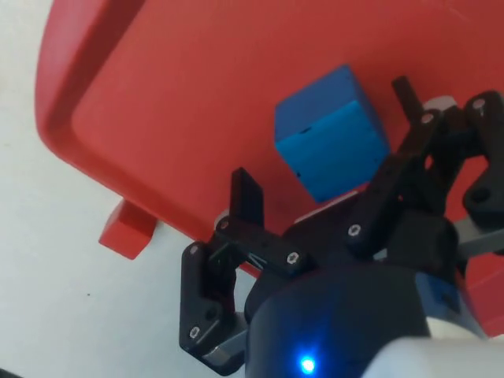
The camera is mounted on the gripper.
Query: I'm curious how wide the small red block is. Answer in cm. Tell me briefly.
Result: Around 3.4 cm, I'd say.
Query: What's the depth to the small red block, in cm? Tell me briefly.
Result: 32.9 cm.
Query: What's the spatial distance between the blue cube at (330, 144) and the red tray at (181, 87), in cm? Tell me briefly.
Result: Around 10.6 cm, point to point.
